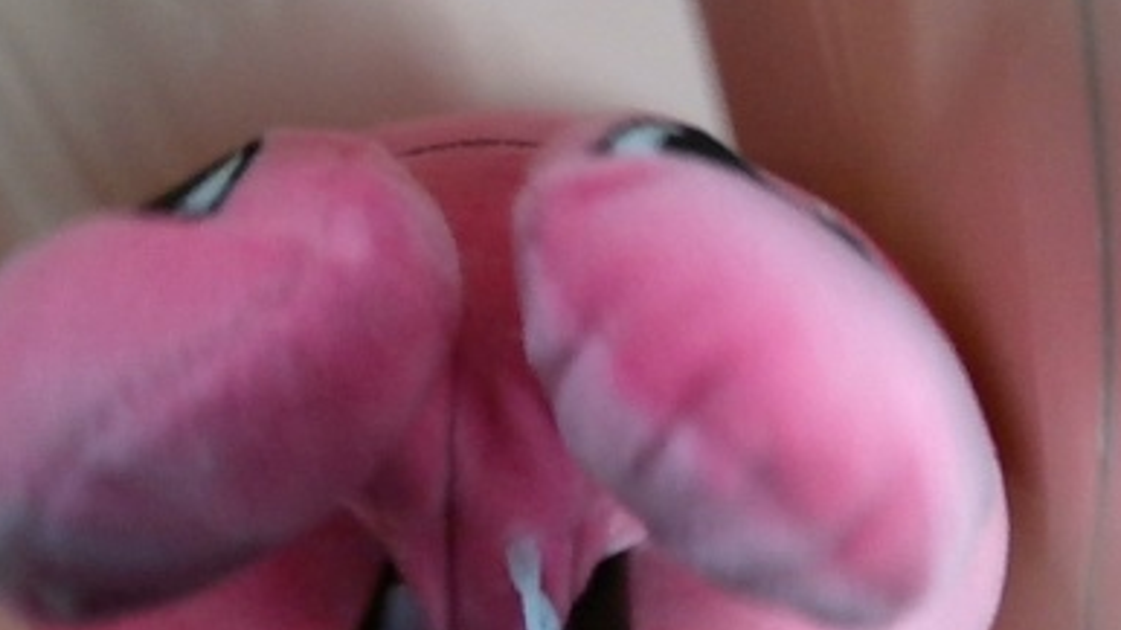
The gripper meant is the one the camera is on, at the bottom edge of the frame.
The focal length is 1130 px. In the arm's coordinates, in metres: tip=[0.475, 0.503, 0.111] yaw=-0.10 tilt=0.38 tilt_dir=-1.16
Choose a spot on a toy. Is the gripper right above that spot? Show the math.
Toy: at (483, 352)
Going straight down, the gripper lands at: (447, 251)
Offset right in the image ≈ -0.002 m
Offset up in the image ≈ 0.043 m, ignoring height (the point only appears below the landing spot because of the viewpoint)
Image right, in the arm's axes = (cos(yaw), sin(yaw)) = (cos(-0.10), sin(-0.10)) = (0.995, -0.100)
Image up, in the arm's axes = (-sin(yaw), cos(yaw)) = (0.100, 0.995)
Move = offset right × image right + offset up × image up = -0.002 × (0.995, -0.100) + 0.043 × (0.100, 0.995) = (0.002, 0.043) m
New position = tip + move = (0.475, 0.503) + (0.002, 0.043) = (0.477, 0.546) m
Length of the move = √(0.002² + 0.043²) = 0.043 m
Lined up (within 0.02 m)? 0.043 ≥ 0.02, so no
